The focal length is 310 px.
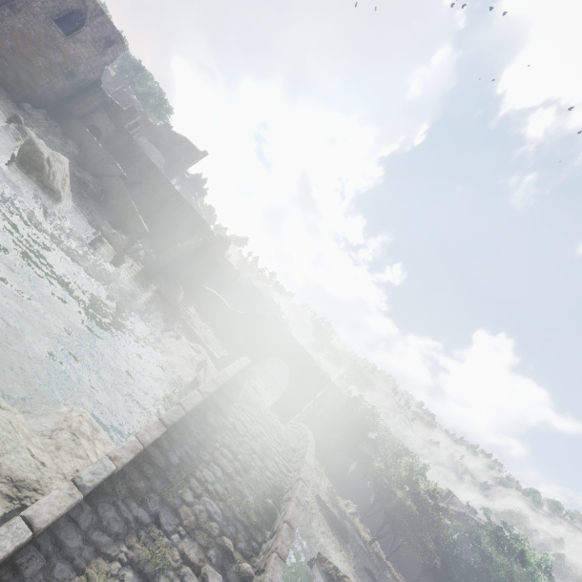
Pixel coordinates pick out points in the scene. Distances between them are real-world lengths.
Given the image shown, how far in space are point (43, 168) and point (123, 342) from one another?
1126 centimetres

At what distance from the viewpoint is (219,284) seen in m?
45.7

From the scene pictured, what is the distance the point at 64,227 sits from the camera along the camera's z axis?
21567 mm

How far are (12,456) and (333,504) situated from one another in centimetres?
2733

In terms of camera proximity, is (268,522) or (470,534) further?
(470,534)

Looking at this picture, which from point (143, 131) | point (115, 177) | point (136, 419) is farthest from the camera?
point (143, 131)

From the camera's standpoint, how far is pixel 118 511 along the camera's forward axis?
5381 millimetres

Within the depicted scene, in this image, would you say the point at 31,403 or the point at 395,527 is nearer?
the point at 31,403

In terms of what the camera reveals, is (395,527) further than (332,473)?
No

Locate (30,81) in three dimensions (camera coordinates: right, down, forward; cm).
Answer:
(-2315, -1856, 2736)

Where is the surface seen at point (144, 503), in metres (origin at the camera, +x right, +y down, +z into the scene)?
(-2.79, 4.05, 5.83)

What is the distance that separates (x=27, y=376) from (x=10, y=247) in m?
8.91

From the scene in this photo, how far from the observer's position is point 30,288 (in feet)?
43.1

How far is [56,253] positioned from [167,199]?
24.0 meters

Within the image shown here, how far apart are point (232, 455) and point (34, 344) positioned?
7865 mm

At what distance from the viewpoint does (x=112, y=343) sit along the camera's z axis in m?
16.0

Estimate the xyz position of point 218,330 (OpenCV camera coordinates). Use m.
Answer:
(-8.76, 4.83, 37.13)

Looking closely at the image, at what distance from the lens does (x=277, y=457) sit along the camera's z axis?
9509 millimetres

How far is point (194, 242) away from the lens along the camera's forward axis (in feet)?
93.4

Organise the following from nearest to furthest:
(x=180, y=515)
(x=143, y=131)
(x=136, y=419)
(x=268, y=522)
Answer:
(x=180, y=515) < (x=268, y=522) < (x=136, y=419) < (x=143, y=131)

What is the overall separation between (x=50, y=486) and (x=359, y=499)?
44201 mm

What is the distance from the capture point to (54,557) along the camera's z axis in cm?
429

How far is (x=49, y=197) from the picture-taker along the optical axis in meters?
19.1
